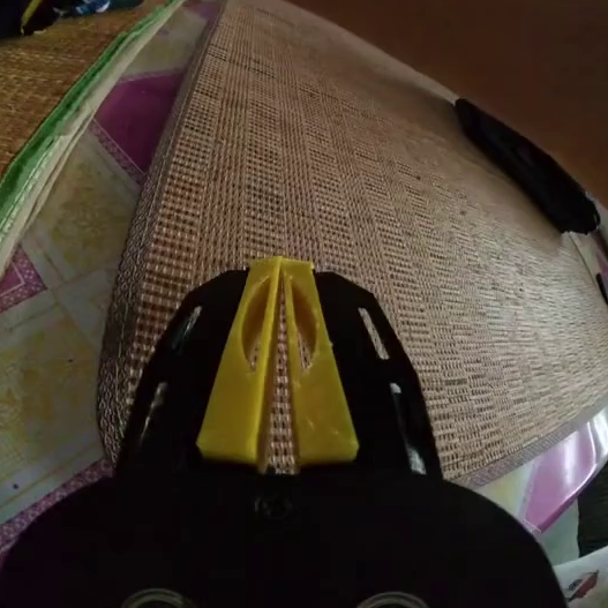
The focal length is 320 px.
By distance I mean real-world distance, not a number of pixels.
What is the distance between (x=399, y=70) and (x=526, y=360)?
0.844m

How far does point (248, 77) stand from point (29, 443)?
47.9 cm

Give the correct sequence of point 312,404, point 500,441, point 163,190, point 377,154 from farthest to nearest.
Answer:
point 377,154 → point 500,441 → point 163,190 → point 312,404

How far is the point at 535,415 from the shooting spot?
1.169 feet

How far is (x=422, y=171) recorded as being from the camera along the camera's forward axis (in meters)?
0.485

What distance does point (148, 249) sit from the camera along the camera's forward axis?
8.48 inches

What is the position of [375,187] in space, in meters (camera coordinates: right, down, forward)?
(0.094, -0.148, 0.394)

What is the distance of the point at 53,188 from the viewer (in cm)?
21.4

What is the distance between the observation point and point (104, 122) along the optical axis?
0.261 m

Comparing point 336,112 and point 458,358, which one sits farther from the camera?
point 336,112

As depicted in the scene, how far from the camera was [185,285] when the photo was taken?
21.9 cm

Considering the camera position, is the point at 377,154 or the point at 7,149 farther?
the point at 377,154

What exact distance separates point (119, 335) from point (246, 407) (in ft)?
0.486

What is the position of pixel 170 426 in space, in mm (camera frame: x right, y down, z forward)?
(-30, 28, 68)

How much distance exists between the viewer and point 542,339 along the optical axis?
1.470ft

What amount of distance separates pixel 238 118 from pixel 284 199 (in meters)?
0.128

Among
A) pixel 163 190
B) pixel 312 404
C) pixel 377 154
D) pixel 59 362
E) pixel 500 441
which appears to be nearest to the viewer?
pixel 312 404

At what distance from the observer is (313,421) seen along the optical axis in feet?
0.235

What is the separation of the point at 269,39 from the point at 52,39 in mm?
403

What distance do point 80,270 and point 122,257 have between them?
3.7 centimetres

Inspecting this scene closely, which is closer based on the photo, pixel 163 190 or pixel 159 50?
pixel 163 190

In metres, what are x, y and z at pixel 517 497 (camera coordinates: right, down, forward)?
(0.242, 0.229, 0.294)

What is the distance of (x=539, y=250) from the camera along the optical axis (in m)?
0.605
